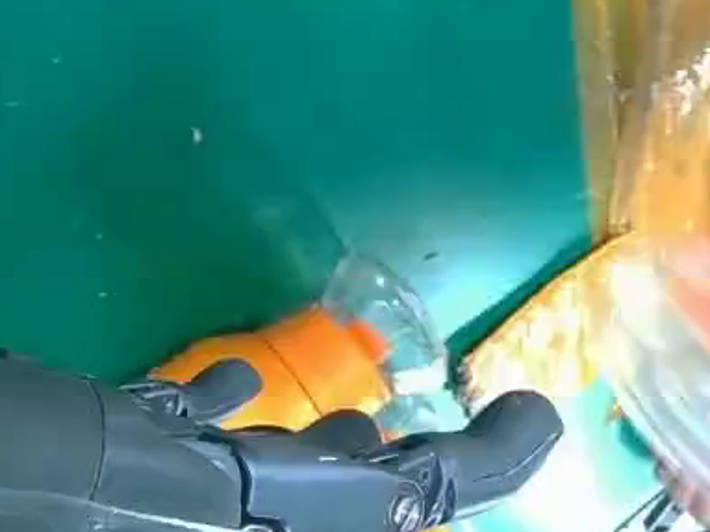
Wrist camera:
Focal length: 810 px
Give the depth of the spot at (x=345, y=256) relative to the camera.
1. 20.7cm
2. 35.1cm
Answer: 2
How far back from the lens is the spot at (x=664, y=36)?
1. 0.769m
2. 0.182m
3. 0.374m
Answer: 3
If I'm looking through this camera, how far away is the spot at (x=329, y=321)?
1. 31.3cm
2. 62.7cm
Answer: 1
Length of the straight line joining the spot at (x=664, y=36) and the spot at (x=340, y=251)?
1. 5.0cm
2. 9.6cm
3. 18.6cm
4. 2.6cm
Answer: 3
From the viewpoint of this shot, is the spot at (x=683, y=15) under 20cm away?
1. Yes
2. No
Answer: 2
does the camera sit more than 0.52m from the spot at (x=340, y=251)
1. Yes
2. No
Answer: 2
